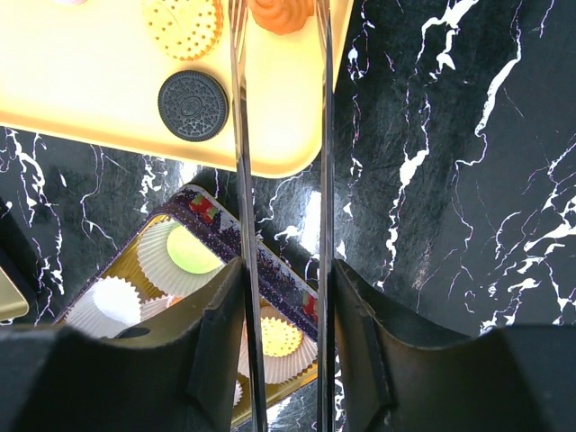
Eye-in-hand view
Query: Find the distance between pixel (12, 124) and pixel (370, 225). Use inches. Return JSON.
Result: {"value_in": 10.6}
Query: how far pixel (401, 257) from pixel (140, 337)
Use inches. Return JSON.
Result: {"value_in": 9.4}
Query: Say the depth of pixel (401, 257). Use inches. Return JSON.
Result: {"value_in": 10.9}
Query: In this photo, does pixel (45, 101) lie less than 6.5 inches from the point the shot was taken from? Return JSON.
Result: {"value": false}
Query: Pixel (12, 124) closer than pixel (140, 337)? Return JSON.
Result: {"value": false}
Query: Find the depth of pixel (455, 275). Use inches. Return JSON.
Result: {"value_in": 10.9}
Query: What's the camera's distance to pixel (370, 225), in inches? Return JSON.
Result: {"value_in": 10.5}
Query: Depth to pixel (182, 148), please. Use inches. Return JSON.
Result: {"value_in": 9.8}
